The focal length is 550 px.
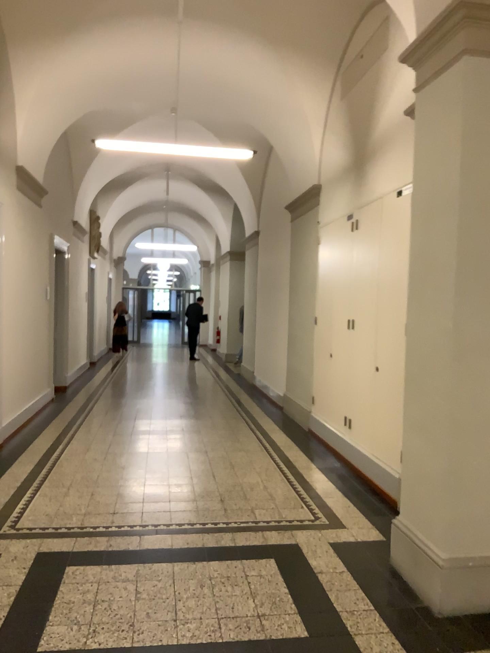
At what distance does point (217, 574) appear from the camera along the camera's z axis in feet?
10.0

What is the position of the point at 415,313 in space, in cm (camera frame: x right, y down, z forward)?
(97, -6, 313)

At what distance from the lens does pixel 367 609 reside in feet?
8.96

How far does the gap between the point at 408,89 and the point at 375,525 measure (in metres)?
3.48

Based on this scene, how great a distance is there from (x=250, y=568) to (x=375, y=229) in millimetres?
3082

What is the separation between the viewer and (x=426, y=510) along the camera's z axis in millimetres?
2992

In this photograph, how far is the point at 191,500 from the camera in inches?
166

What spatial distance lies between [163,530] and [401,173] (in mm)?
3276

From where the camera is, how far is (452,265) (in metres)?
2.75

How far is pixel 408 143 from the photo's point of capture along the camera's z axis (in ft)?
14.5

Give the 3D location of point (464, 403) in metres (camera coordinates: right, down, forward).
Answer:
(1.06, 0.38, 2.68)

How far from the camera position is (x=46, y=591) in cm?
284

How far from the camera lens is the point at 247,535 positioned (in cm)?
360

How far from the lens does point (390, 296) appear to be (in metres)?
4.70

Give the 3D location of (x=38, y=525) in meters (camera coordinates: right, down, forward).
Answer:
(-1.38, 1.33, 3.64)

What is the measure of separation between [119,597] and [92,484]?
1764 millimetres

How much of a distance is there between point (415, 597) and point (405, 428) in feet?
2.90
